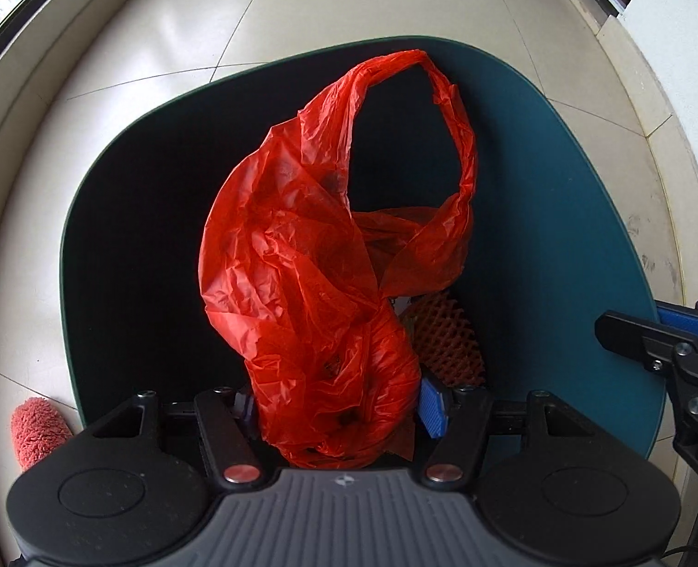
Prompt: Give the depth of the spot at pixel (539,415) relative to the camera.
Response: 7.9 cm

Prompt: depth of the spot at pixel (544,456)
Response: 6.0 cm

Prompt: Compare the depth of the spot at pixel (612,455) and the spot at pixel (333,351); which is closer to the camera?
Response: the spot at pixel (612,455)

